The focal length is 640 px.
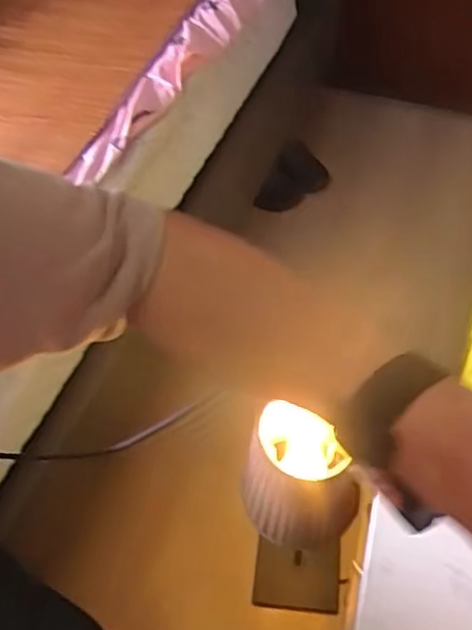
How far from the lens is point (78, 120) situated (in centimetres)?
92.9

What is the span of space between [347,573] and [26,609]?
1.937ft

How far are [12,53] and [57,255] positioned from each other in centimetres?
81.9

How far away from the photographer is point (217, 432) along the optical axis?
1066 millimetres

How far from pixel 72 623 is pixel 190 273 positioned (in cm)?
38.2

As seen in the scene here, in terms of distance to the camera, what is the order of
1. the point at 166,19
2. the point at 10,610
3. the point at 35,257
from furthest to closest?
the point at 166,19 > the point at 10,610 > the point at 35,257

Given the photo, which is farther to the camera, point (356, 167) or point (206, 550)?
point (356, 167)

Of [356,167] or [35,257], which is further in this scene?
[356,167]

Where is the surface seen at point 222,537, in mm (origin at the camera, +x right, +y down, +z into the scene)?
(-21, 360, 1075)

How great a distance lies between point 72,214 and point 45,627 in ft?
1.304

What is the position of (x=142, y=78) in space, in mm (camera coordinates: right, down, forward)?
(-140, -355, 935)

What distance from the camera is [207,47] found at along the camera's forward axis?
1.000 meters

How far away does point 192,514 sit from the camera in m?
1.075

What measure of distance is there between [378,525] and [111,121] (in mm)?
637

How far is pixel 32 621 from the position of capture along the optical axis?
1.835ft

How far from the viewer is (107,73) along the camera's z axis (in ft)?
3.100

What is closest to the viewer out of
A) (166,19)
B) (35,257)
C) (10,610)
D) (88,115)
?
(35,257)

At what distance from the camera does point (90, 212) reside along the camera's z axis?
0.326 m

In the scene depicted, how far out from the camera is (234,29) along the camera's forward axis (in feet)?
3.308

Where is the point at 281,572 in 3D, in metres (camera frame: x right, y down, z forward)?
(0.072, 0.399, 1.027)

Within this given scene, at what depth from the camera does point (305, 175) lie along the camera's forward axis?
1.482 m

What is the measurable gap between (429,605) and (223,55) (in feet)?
2.723

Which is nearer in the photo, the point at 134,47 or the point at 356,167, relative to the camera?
the point at 134,47
